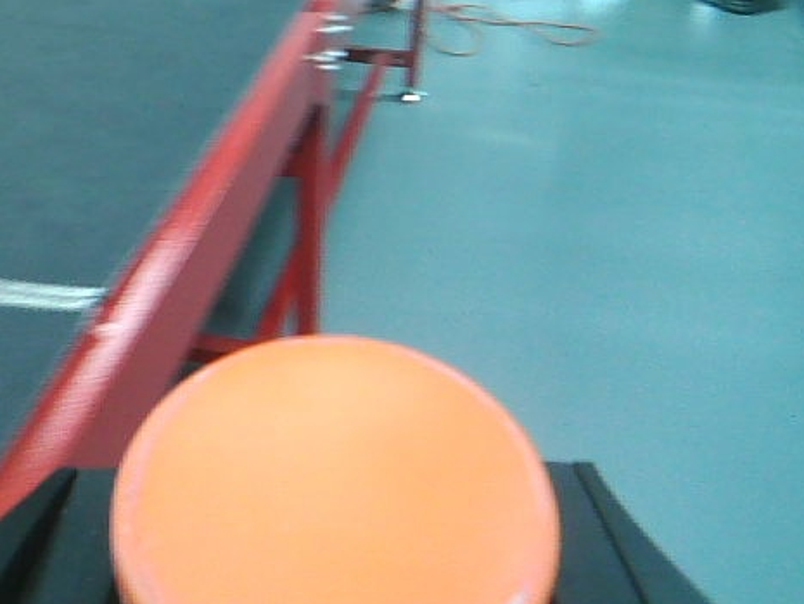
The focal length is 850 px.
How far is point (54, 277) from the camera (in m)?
0.616
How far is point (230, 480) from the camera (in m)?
0.089
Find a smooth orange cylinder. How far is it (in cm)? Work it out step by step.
Pixel: (336, 540)
Edge pixels: (113, 533), (557, 533)
Size in the image = 557 - 113 = 444 px
Actual size ≈ 4.5 cm
Distance from the camera = focal length * actual size / size in the image = 850 * 4.5 / 444 = 8.6 cm
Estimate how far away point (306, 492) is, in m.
0.087
